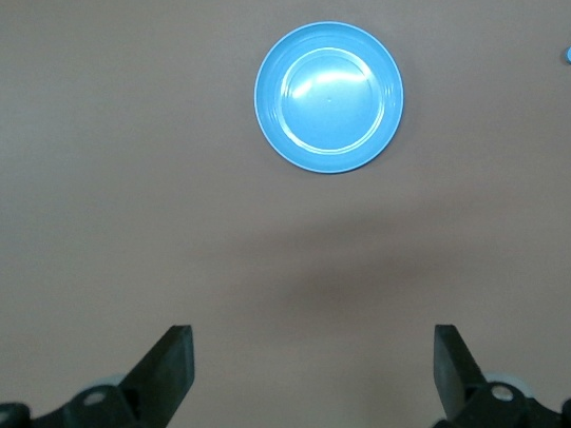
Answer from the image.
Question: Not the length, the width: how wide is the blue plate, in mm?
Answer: 197 mm

